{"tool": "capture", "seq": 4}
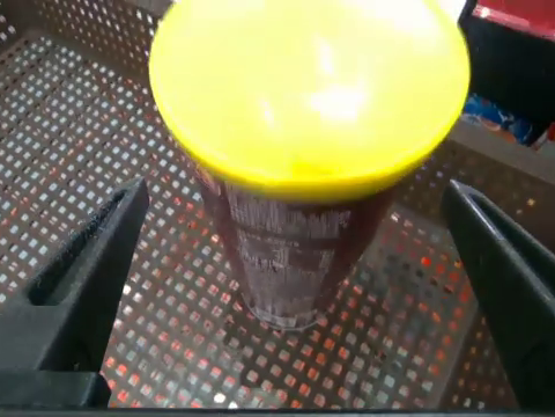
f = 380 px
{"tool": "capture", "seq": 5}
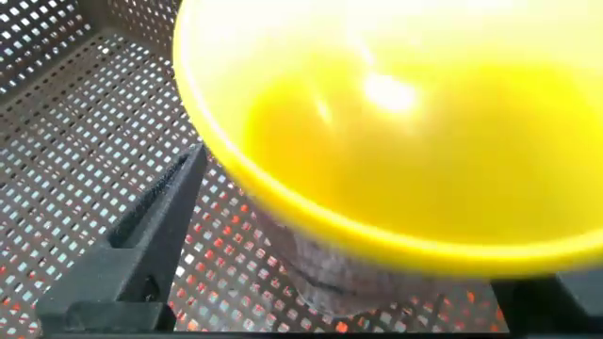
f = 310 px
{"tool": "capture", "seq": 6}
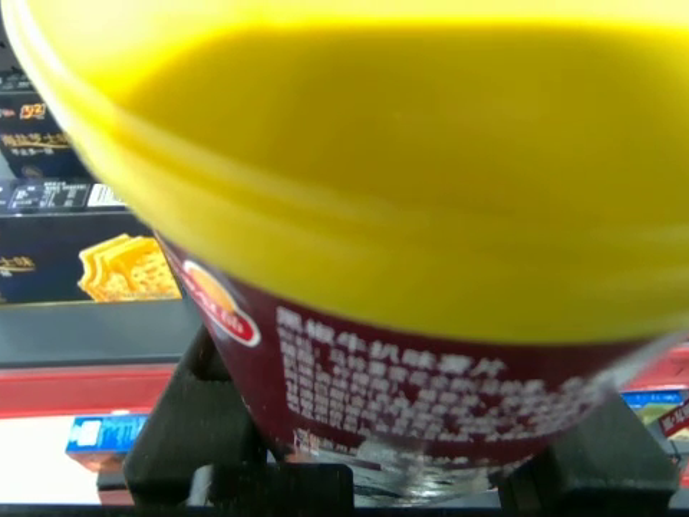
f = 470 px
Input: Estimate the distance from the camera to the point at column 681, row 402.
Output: about 67.9 cm
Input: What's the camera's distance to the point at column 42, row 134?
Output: about 39.8 cm
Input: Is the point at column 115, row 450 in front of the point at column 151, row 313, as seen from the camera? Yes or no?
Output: no
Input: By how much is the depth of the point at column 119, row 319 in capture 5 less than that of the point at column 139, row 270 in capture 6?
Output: 28.1 cm
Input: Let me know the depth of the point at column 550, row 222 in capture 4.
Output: about 24.2 cm
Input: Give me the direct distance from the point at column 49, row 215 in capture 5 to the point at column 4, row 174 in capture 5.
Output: about 7.4 cm
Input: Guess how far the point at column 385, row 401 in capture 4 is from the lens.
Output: about 24.7 cm
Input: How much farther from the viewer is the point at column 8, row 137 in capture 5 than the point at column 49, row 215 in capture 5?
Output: about 4.2 cm
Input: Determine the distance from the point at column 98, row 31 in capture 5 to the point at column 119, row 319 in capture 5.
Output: about 42.6 cm
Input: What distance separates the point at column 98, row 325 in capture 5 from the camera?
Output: about 6.3 cm
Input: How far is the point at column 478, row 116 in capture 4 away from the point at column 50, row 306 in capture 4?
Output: about 62.1 cm
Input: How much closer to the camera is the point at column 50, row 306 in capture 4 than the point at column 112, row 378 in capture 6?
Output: 26.6 cm
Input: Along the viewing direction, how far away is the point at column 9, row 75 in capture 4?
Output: about 37.8 cm
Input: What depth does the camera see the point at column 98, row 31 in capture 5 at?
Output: about 37.1 cm
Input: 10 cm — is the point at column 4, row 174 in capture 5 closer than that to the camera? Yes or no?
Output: no
